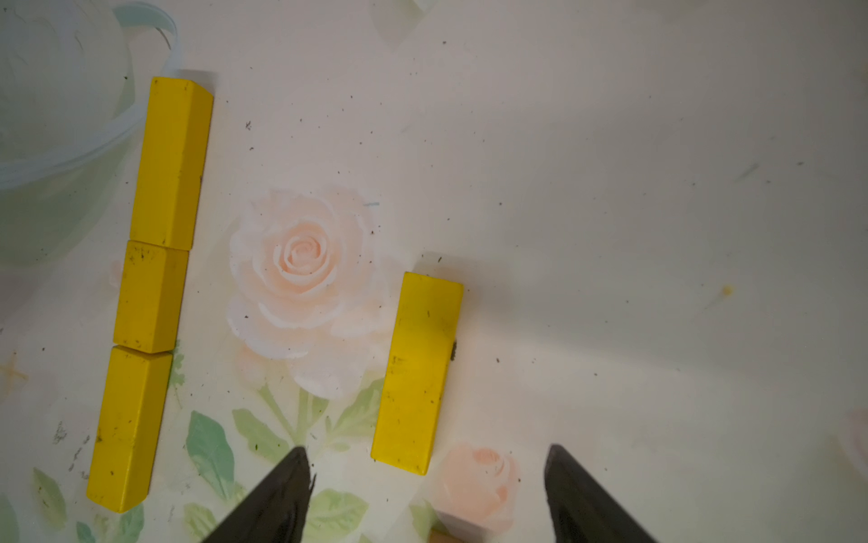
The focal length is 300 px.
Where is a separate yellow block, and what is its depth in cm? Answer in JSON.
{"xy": [419, 370], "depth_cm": 15.5}
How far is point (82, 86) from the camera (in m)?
0.214
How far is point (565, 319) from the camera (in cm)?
15.3
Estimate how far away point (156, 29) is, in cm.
20.1
